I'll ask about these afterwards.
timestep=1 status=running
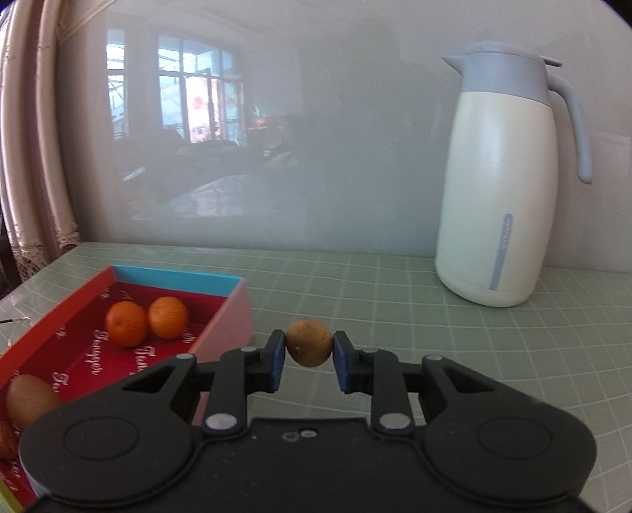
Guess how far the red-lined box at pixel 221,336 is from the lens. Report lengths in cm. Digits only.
19.4

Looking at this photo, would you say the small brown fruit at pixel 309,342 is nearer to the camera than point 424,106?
Yep.

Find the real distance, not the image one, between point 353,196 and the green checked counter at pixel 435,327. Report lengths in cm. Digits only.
21.8

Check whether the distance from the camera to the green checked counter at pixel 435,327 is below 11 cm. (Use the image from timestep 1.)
Nope.

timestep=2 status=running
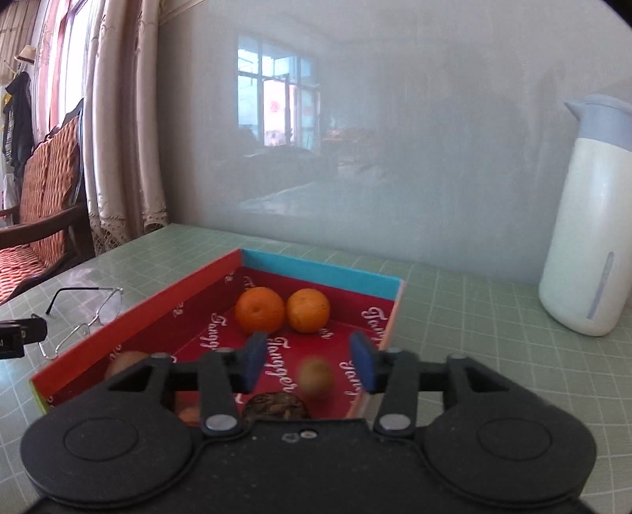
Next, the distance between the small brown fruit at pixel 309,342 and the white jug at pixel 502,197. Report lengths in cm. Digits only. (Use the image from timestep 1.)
22.2

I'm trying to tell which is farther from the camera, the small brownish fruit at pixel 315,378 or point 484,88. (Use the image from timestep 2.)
point 484,88

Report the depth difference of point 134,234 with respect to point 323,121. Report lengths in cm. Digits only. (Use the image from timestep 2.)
18.7

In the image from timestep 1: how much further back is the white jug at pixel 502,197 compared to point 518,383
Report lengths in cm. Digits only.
4.2

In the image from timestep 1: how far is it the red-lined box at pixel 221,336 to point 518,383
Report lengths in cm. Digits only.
23.1

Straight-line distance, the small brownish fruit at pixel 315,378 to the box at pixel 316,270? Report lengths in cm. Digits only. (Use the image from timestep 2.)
11.0

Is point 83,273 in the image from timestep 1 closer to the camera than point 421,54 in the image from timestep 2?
Nope.

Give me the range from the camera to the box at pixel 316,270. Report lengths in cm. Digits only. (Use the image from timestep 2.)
27.2

